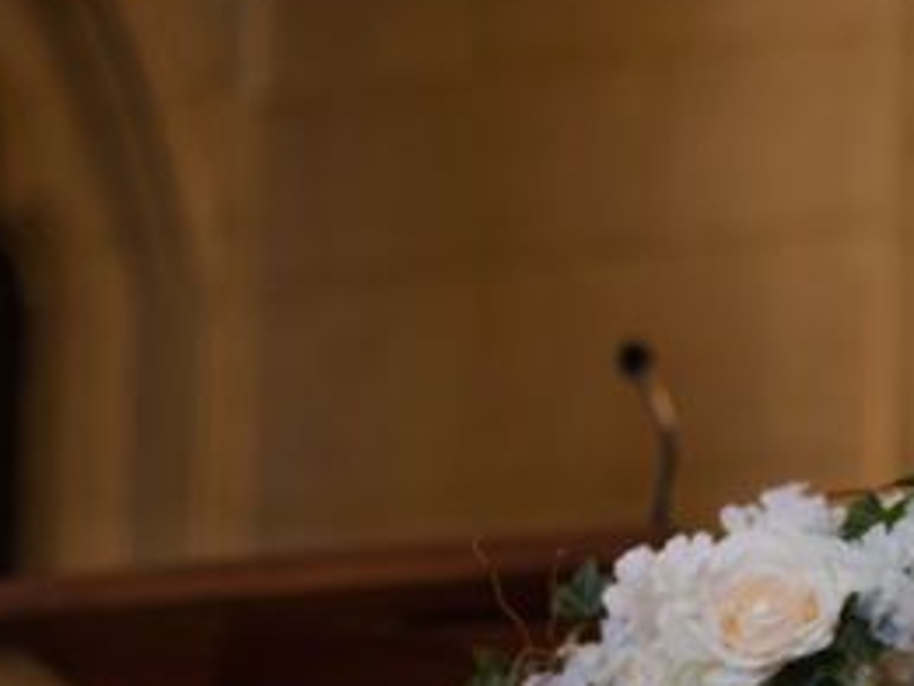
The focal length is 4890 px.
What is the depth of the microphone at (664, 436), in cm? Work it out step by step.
Edge pixels: (631, 338), (669, 535)
True span across the line of sight ≈ 25.2 cm
Apparent span = sqrt((669 - 631)^2 + (535 - 338)^2) = 201 px
Depth = focal length * true span / apparent span = 4890 * 25.2 / 201 = 613.1 cm
